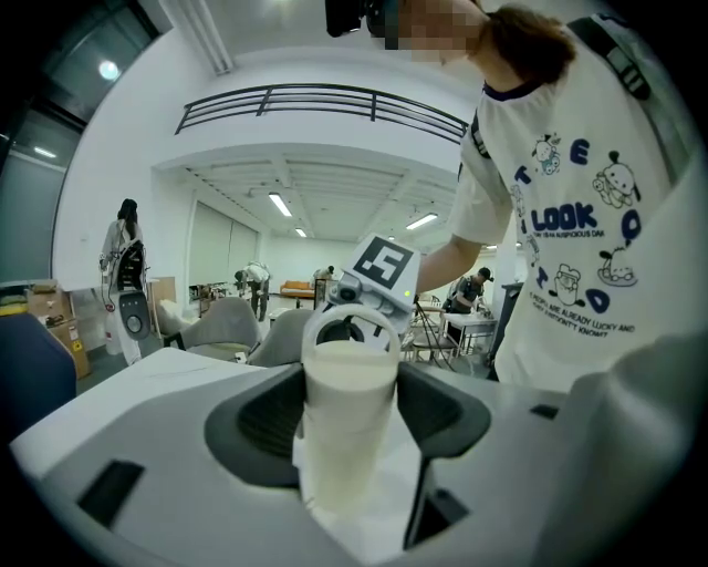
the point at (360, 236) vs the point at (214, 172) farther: the point at (360, 236)
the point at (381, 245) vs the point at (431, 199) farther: the point at (431, 199)
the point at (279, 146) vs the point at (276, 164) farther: the point at (276, 164)
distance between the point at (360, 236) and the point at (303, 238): 5.8 ft
